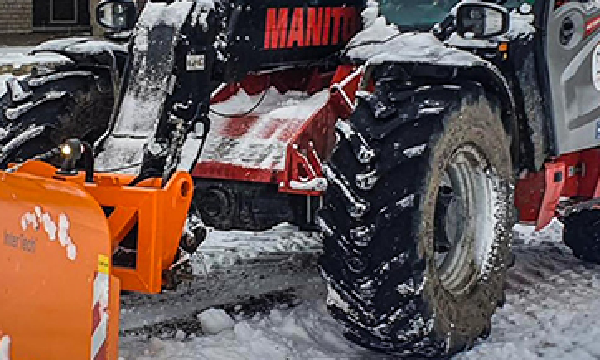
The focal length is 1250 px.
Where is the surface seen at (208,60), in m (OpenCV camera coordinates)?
(-0.37, -0.48, 5.05)

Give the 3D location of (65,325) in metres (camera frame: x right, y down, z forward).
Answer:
(-0.75, 0.47, 3.99)

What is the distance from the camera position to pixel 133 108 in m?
4.93

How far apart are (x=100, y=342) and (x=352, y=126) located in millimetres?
1362

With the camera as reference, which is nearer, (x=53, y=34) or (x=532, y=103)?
(x=532, y=103)

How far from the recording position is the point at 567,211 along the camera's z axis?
6.46 metres

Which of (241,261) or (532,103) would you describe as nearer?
(532,103)

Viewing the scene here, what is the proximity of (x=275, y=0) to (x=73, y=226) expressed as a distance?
1.77m

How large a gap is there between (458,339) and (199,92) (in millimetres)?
1418

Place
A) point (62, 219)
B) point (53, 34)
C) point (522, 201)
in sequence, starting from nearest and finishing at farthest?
point (62, 219), point (522, 201), point (53, 34)

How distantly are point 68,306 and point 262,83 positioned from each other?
1898mm

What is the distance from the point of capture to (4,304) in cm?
425

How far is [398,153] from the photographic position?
4.68 m

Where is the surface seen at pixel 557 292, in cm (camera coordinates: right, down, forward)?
(126, 55, 621)

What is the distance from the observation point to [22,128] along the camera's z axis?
5232 mm

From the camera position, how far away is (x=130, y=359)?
483 cm

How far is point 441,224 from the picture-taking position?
506 centimetres

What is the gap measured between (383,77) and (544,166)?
45.4 inches

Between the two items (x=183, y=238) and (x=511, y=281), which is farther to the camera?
(x=511, y=281)

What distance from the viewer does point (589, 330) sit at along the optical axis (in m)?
5.54

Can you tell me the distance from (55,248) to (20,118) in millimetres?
1291

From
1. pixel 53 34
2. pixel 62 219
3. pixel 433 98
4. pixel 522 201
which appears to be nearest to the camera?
pixel 62 219

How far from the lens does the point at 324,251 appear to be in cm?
477
